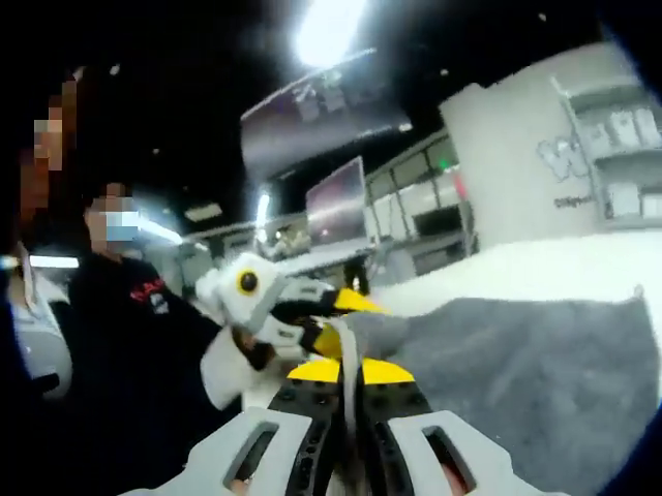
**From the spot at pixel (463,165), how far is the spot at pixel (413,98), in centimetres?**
124.2 centimetres

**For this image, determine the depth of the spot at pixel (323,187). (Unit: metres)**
0.719 metres

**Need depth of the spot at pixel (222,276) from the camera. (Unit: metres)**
0.204 metres

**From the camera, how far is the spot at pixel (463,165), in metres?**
2.297 metres

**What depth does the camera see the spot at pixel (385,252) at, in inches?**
96.8 inches

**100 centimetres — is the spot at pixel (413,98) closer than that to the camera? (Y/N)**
N

